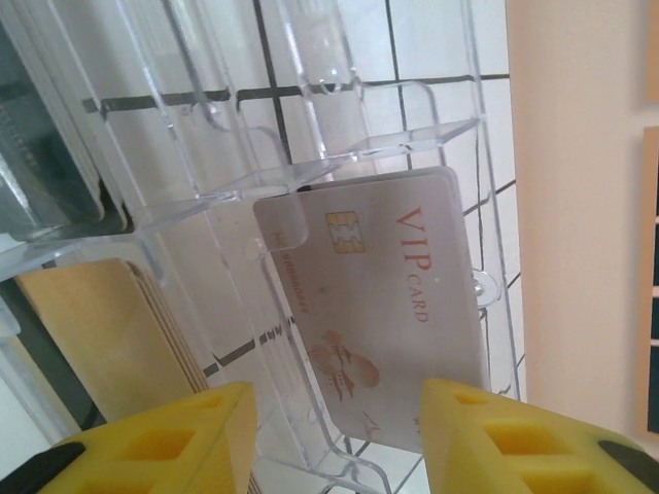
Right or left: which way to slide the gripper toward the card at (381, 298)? Pretty sure it's right.
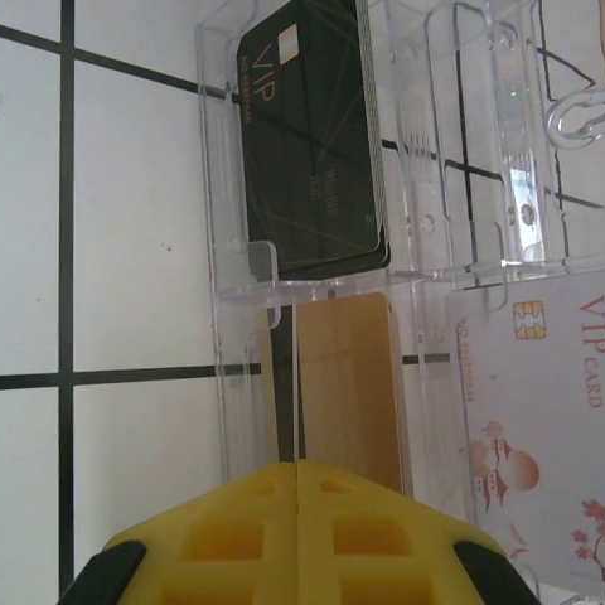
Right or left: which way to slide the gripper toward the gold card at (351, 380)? Pretty sure it's right.
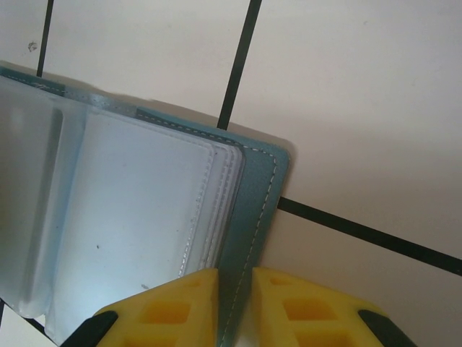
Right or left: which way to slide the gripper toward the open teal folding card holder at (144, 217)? Pretty sure it's left.
